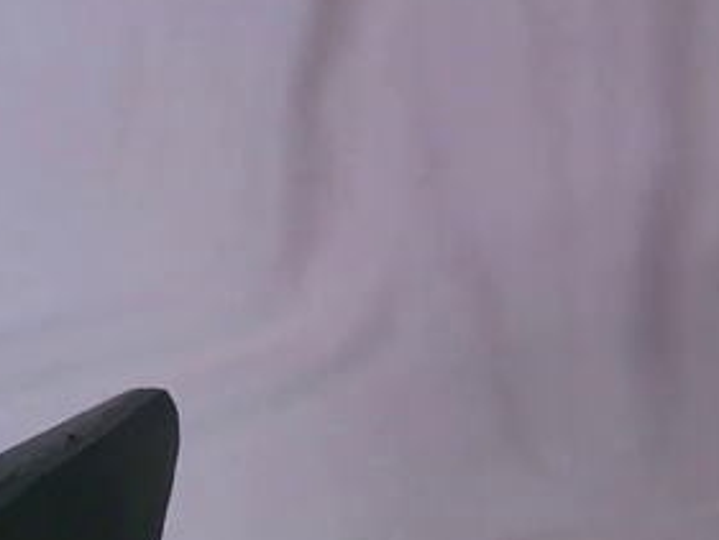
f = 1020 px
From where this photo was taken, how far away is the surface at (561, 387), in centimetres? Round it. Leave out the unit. 27
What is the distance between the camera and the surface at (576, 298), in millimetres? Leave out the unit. 261
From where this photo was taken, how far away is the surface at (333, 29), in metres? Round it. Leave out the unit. 0.28
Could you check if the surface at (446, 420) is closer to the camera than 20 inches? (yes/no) Yes.
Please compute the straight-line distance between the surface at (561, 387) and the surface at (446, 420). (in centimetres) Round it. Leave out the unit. 4
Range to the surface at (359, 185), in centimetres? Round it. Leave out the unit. 28
